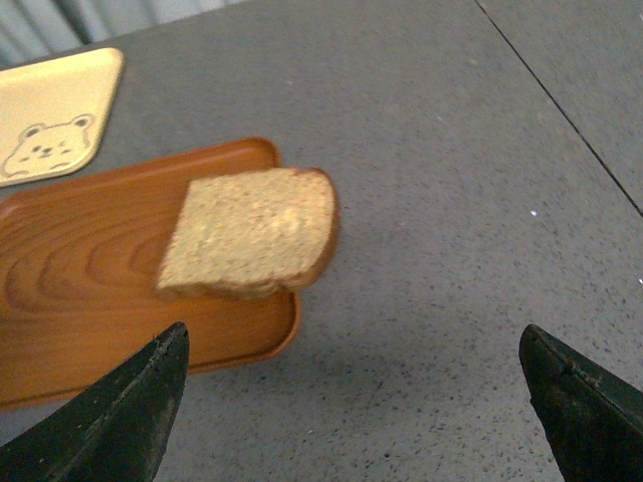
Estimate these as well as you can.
How far away does pixel (82, 109) sit from the point where this was shot?
A: 0.971m
B: 0.238m
C: 0.481m
D: 1.962m
=> C
what's the real distance pixel (401, 98) to pixel (495, 209)
A: 0.157m
B: 0.035m
C: 0.075m
=> A
Of pixel (220, 71) and pixel (580, 180), which has the smaller depth?
A: pixel (580, 180)
B: pixel (220, 71)
=> A
How far from the camera would you say pixel (66, 268) is?
A: 0.574m
B: 0.357m
=> B
Estimate the distance that separates pixel (66, 268) and pixel (207, 372).
A: 0.179m
B: 0.090m
C: 0.127m
D: 0.253m
=> A
